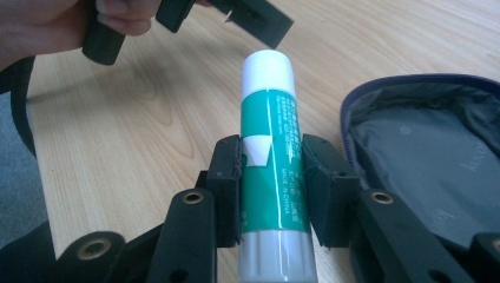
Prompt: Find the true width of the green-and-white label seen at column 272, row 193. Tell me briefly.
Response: About 2.0 centimetres.

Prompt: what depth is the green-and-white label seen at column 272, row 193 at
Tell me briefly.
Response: Close to 8.3 centimetres.

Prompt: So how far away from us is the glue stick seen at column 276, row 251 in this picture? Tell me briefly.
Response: Approximately 7.3 centimetres.

